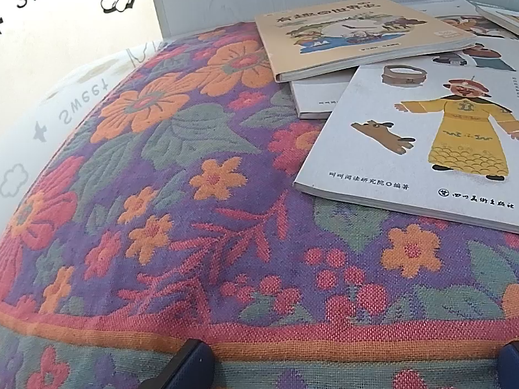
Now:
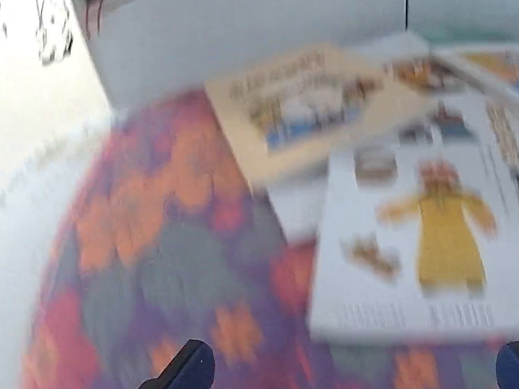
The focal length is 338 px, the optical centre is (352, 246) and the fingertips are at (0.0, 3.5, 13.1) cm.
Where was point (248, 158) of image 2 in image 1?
[280, 57]
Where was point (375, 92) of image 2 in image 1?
[416, 23]
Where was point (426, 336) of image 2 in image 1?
[431, 212]
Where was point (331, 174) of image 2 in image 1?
[358, 73]
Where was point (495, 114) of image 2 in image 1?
out of view
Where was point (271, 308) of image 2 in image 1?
[261, 164]
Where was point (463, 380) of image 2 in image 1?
[470, 266]
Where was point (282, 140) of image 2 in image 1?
[316, 47]
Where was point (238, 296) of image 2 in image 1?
[232, 153]
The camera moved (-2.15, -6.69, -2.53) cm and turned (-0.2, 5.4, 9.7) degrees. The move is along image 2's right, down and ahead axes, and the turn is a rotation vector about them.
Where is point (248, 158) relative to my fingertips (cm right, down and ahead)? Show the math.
Same point in image 1: (280, 57)
Lens distortion: too large to triangulate
Depth by eye: about 25.0 cm
Right of the camera: about -8.2 cm
Down from the camera: about -6.9 cm
Offset = (right, down, depth) - fingertips = (-8.2, -6.9, 25.0) - (0.0, 3.5, 13.1) = (-8.2, -10.4, 11.9) cm
Would closing now pinch that exact spot? no
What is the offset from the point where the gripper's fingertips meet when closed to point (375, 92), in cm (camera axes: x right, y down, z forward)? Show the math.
Same point in image 1: (416, 23)
Lens distortion: too large to triangulate
Depth by eye: about 28.7 cm
Right of the camera: about 2.1 cm
Down from the camera: about -14.2 cm
Offset = (right, down, depth) - fingertips = (2.1, -14.2, 28.7) - (0.0, 3.5, 13.1) = (2.1, -17.7, 15.6) cm
Would closing now pinch that exact spot? no
